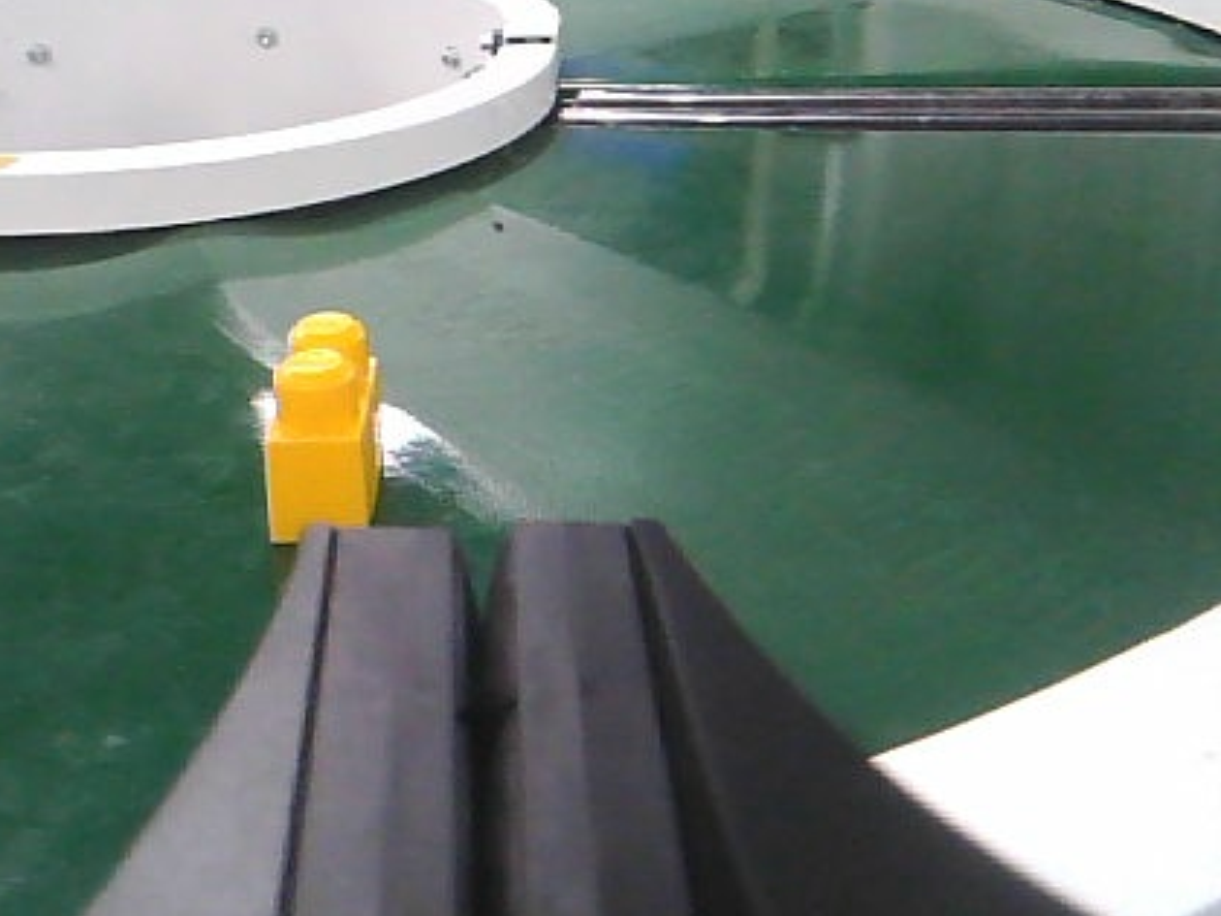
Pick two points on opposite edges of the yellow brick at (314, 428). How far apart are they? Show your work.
Physical size ≈ 3.6 cm
Edge pixels: (266, 428), (379, 428)
Apparent size = 379 - 266 = 113 px
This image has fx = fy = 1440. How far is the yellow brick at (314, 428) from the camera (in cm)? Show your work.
Depth = focal length · physical size / apparent size = 1440 · 3.6 / 113 = 45.9 cm
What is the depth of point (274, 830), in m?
0.085
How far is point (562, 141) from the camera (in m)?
0.881
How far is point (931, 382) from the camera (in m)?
0.556
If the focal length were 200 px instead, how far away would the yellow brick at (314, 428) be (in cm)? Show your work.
Depth = focal length · physical size / apparent size = 200 · 3.6 / 113 = 6.4 cm
